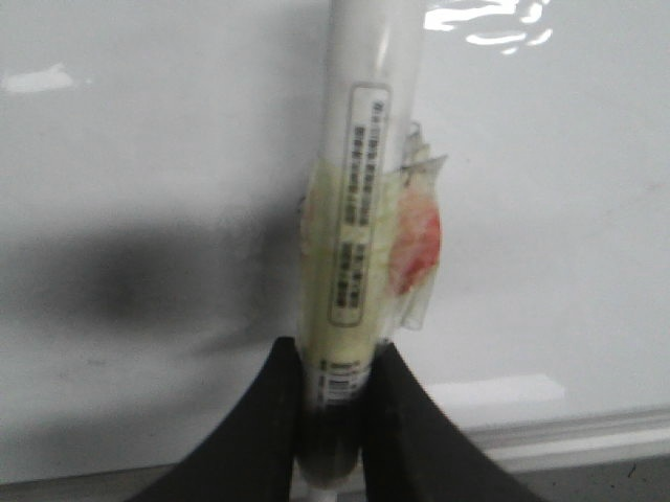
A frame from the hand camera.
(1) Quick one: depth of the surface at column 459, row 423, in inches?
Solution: ~6.3in
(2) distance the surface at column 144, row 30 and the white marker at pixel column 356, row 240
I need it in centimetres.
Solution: ~6.1cm
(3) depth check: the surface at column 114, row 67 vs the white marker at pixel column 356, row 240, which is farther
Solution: The surface at column 114, row 67
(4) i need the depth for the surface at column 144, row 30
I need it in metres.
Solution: ~0.104m
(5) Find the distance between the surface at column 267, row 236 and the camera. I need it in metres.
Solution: ~0.126m
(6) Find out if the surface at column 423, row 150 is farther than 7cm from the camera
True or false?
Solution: True
